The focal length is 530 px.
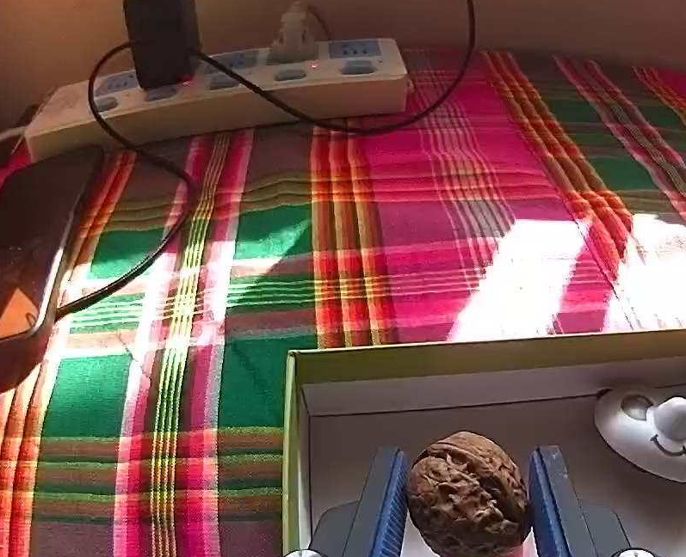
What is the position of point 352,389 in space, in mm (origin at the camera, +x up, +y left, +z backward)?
(-34, -2, -161)

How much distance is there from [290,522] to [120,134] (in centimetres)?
27.2

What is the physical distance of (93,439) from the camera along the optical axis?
174 mm

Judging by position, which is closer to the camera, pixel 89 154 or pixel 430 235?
pixel 430 235

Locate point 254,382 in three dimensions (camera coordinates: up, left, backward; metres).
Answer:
(-0.036, 0.032, -0.186)

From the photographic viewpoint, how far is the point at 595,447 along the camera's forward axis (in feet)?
0.51

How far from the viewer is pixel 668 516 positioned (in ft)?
0.44

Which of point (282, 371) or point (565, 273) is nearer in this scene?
point (282, 371)

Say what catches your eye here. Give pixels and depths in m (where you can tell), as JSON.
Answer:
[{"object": "power strip", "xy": [225, 85], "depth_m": 0.309}, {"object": "white tray", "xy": [553, 348], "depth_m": 0.149}, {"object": "phone", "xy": [5, 260]}, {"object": "brown walnut", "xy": [467, 497], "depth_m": 0.099}, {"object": "plaid cloth", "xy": [421, 223], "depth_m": 0.239}]

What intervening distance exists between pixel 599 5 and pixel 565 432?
0.39 m

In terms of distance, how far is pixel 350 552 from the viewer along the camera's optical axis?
8.0cm

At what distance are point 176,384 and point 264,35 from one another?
1.018 feet

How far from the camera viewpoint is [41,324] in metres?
0.20

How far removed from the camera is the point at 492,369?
0.506 feet

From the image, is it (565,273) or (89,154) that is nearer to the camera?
(565,273)

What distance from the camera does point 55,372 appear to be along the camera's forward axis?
0.641 feet

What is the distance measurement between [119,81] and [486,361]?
32.0 cm

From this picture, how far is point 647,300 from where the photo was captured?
0.20 metres
